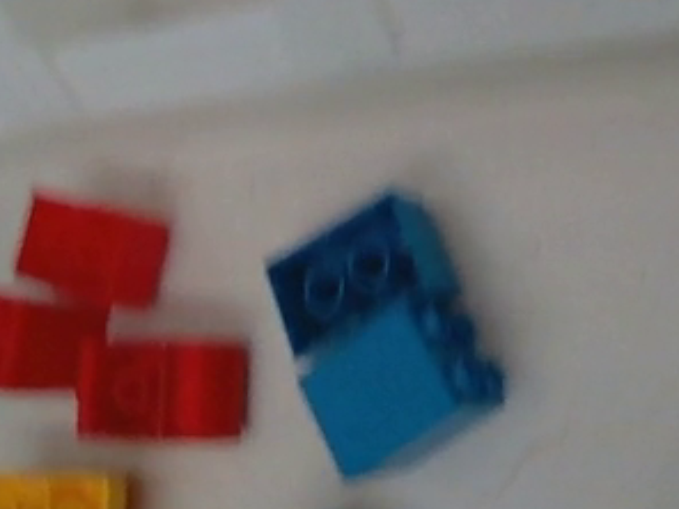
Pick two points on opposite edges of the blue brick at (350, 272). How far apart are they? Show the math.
Real size ~ 5.1 cm
Edge pixels: (276, 301), (438, 238)
Size in pixels = sqrt((438 - 276)**2 + (301 - 238)**2) = 174 px
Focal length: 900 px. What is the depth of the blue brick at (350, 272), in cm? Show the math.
Distance = focal length * real size / size in pixels = 900 * 5.1 / 174 = 26.4 cm
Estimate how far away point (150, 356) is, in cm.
28.2
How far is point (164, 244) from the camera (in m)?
0.309
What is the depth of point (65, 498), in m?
0.290
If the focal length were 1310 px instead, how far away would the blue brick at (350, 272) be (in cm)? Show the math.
Distance = focal length * real size / size in pixels = 1310 * 5.1 / 174 = 38.4 cm
